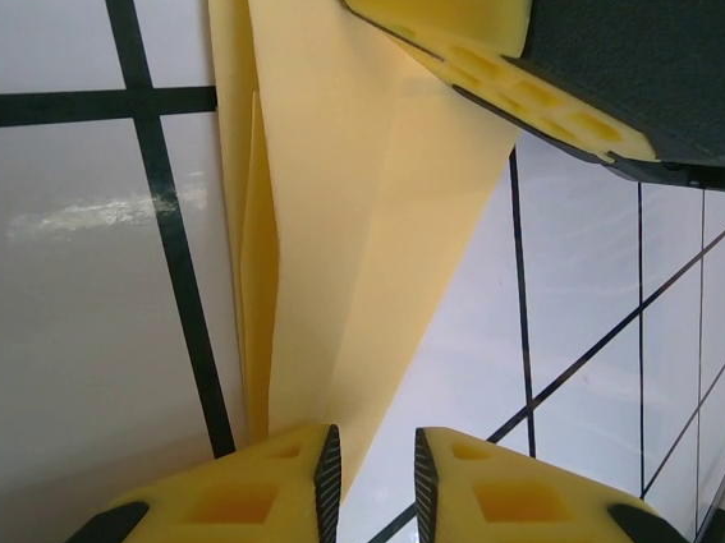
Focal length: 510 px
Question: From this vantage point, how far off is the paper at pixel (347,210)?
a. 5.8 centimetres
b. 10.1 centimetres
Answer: b.

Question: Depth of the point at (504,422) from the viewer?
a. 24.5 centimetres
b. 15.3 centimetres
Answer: b.

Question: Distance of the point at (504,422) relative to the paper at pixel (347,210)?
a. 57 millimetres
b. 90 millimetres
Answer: b.

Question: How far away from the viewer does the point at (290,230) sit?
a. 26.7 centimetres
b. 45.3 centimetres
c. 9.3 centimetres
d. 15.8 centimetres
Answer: c.

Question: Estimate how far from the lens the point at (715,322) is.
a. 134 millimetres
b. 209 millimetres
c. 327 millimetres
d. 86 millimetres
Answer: c.

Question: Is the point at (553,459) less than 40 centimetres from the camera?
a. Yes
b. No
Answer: a.

